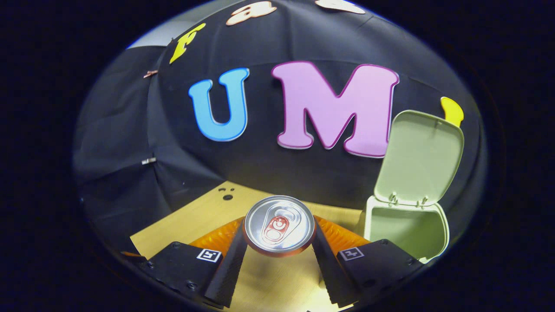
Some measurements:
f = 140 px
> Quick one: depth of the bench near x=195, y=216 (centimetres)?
~51.2 cm
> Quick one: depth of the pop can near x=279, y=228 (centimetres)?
~9.2 cm
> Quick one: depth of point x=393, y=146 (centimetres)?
~16.4 cm
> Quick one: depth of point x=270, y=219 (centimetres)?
~9.7 cm
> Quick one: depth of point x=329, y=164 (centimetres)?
~42.8 cm
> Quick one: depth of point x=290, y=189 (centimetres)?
~58.5 cm
